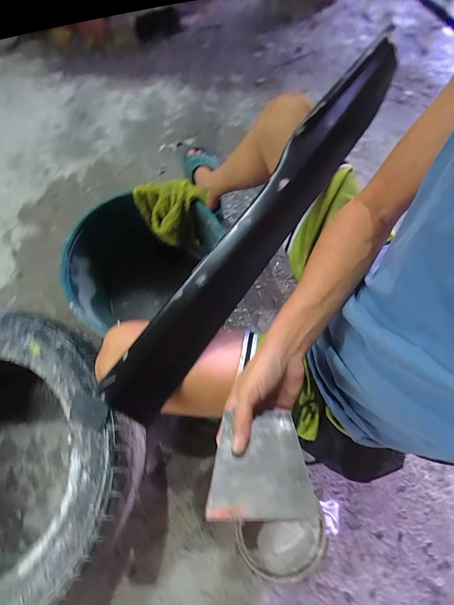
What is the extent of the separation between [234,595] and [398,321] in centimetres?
74.5

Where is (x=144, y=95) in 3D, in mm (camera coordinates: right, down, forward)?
(-330, -828, 1196)

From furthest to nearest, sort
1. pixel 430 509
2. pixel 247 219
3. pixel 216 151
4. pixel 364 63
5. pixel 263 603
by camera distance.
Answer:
pixel 216 151 → pixel 430 509 → pixel 263 603 → pixel 364 63 → pixel 247 219

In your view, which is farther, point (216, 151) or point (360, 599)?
point (216, 151)

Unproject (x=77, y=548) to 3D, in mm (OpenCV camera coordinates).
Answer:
(-251, 413, 502)

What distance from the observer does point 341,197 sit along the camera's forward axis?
1.696 feet

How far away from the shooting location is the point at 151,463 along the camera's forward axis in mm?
743

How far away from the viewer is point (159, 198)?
606 mm

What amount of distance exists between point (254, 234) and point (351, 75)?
340 millimetres

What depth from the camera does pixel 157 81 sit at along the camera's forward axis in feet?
3.80

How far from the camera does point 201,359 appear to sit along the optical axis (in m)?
0.41

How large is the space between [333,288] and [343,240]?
2.47 inches

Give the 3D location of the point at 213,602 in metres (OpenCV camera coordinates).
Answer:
(-0.031, 0.671, 0.669)

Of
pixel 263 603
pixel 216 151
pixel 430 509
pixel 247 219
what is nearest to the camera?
pixel 247 219

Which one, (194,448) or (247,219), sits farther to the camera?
(194,448)

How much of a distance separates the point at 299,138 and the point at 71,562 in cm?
79.1

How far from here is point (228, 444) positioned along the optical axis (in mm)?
316

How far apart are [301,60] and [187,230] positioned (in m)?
1.13

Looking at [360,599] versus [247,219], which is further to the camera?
[360,599]

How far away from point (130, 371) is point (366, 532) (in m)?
0.72

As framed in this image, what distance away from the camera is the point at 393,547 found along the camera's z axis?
700mm

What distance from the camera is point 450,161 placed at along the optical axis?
0.25 metres

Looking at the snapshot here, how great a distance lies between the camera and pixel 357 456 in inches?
19.40
